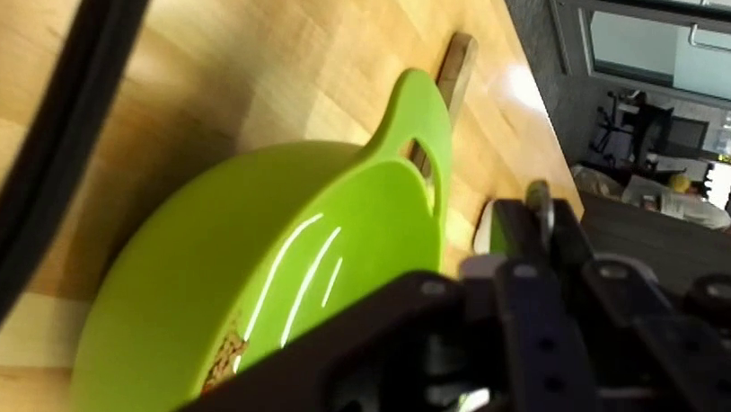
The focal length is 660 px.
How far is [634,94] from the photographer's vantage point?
16.528 ft

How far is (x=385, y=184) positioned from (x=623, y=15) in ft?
12.259

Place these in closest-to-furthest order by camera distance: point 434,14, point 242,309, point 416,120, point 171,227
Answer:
point 242,309, point 171,227, point 416,120, point 434,14

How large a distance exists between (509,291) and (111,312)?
157mm

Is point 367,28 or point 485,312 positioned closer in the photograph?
point 485,312

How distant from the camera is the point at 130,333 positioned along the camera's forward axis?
21.6cm

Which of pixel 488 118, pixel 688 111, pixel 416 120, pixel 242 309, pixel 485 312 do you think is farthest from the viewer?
pixel 688 111

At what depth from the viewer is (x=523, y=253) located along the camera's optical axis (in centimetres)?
13.7

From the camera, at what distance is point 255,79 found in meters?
0.310

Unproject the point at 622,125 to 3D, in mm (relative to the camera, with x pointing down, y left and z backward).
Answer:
(-649, -2079, -5154)

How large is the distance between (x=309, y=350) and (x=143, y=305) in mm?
131

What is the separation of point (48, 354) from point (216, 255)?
9.4 centimetres

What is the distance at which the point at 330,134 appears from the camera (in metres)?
0.375

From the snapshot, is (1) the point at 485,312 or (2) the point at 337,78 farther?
(2) the point at 337,78

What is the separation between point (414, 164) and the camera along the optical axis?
0.305m

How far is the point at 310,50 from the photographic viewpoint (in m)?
0.337

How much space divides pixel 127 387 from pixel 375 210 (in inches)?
5.66

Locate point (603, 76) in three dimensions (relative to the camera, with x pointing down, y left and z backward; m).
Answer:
(-0.881, -1.619, -4.327)

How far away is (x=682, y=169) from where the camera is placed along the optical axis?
475.7cm

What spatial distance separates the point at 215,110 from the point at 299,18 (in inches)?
2.63

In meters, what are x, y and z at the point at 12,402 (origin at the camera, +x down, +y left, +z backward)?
(0.071, 0.127, -0.253)

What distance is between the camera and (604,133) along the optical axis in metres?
5.326

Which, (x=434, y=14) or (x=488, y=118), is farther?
(x=488, y=118)
